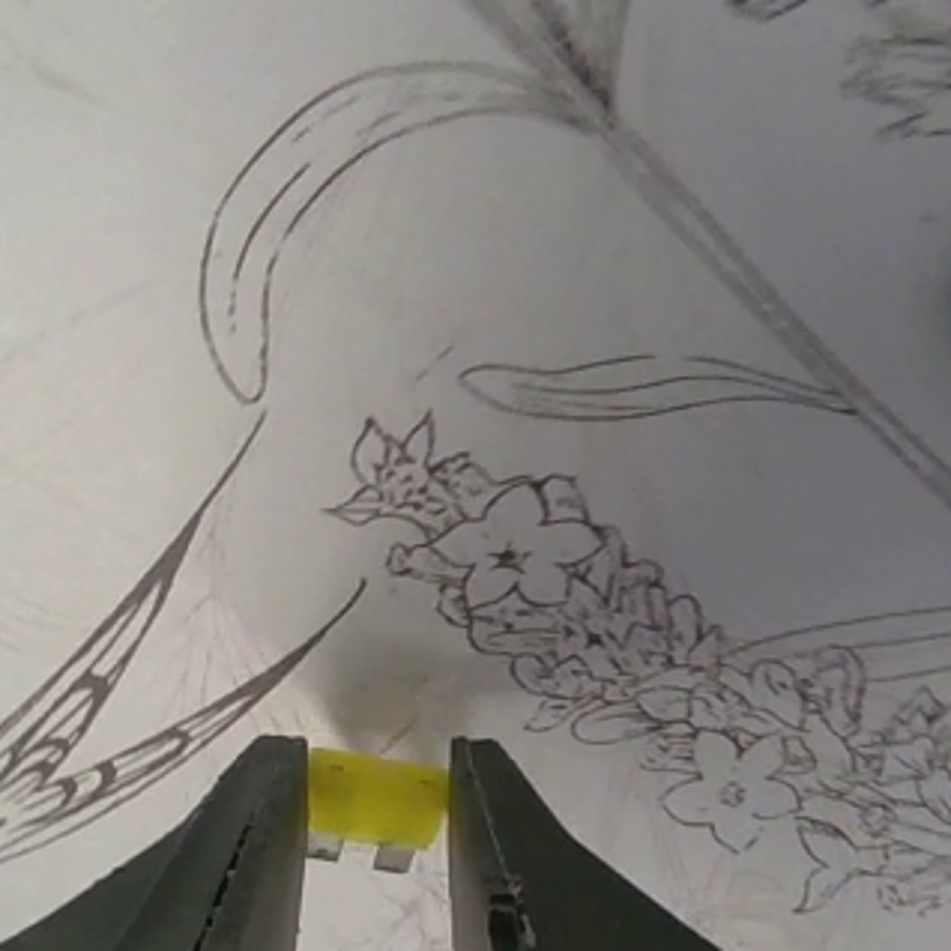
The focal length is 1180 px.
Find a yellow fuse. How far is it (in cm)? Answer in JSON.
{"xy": [363, 796], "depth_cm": 15.1}
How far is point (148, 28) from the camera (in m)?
0.120
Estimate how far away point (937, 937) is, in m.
0.188
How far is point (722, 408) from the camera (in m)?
0.142
